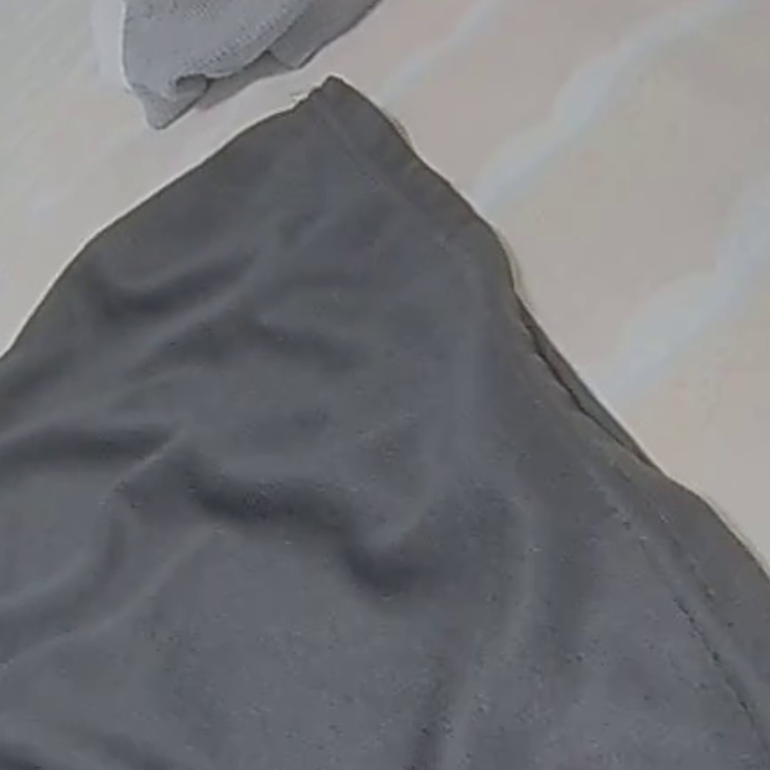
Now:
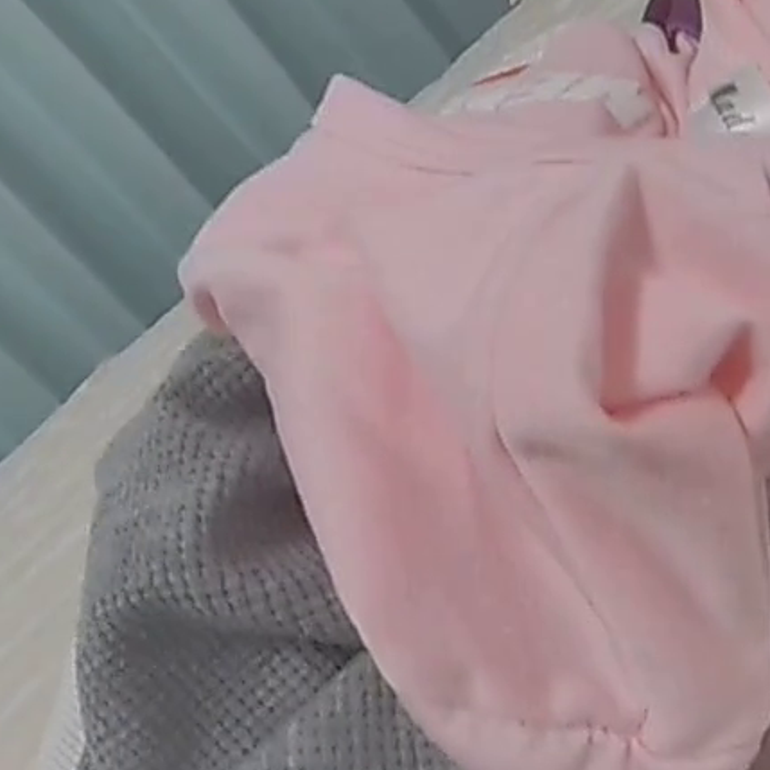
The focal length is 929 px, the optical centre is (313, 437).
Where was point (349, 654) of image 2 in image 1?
out of view
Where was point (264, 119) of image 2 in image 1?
out of view
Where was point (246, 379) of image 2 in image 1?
out of view
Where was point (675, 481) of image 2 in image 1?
out of view
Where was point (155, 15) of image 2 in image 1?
out of view
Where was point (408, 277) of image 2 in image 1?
out of view
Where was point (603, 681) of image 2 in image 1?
out of view
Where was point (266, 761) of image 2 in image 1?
out of view
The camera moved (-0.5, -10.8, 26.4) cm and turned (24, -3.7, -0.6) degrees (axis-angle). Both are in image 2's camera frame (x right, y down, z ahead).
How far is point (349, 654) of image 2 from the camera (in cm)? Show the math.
Match in image 1: out of view, so can't triangulate
Depth ≈ 15.5 cm
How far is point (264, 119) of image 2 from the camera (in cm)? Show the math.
Match in image 1: out of view, so can't triangulate
Depth ≈ 129.9 cm
